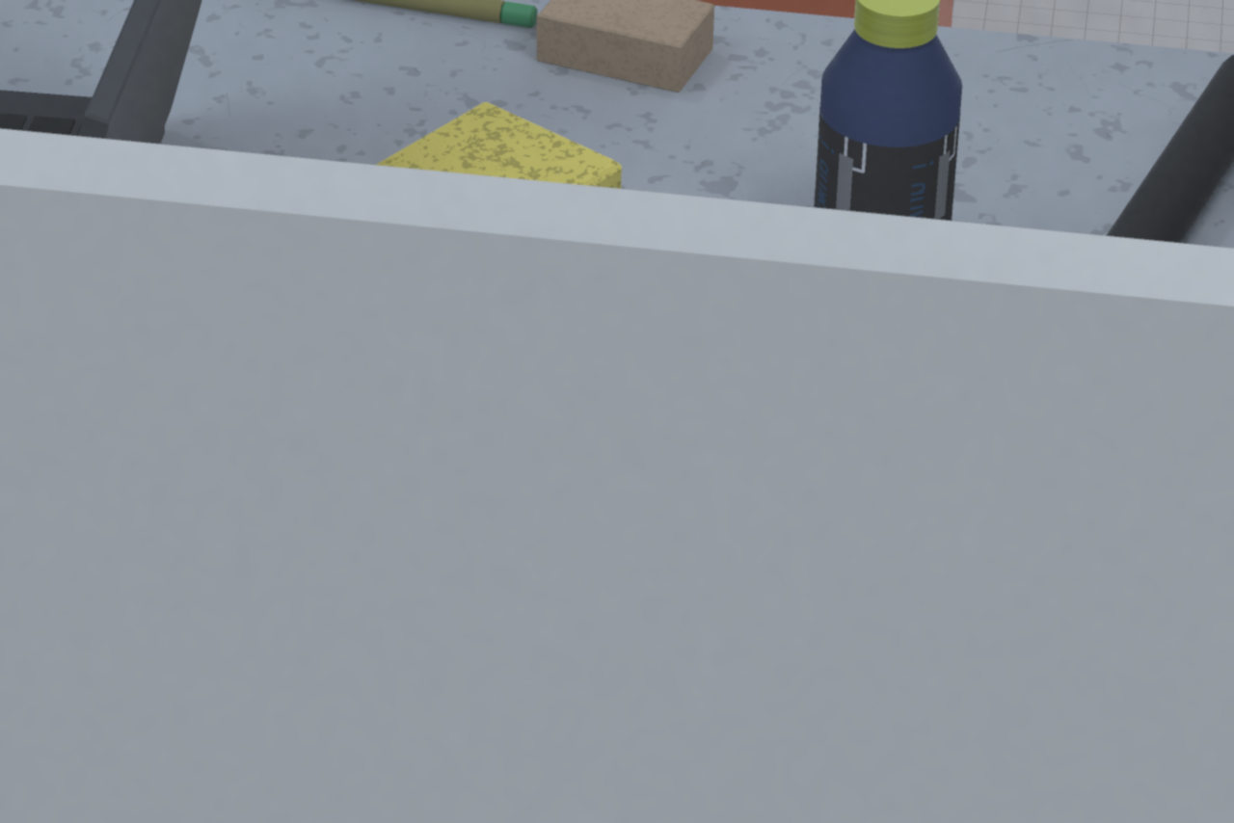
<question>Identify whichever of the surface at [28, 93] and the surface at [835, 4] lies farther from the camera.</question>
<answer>The surface at [835, 4]</answer>
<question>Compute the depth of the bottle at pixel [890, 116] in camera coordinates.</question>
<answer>146 cm</answer>
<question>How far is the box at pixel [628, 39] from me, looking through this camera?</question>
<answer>163 cm</answer>
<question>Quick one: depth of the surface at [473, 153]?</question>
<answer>154 cm</answer>
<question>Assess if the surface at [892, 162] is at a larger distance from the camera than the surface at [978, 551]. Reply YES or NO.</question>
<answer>YES</answer>
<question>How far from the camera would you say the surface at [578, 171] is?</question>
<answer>154 cm</answer>
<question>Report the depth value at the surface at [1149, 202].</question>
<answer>153 cm</answer>
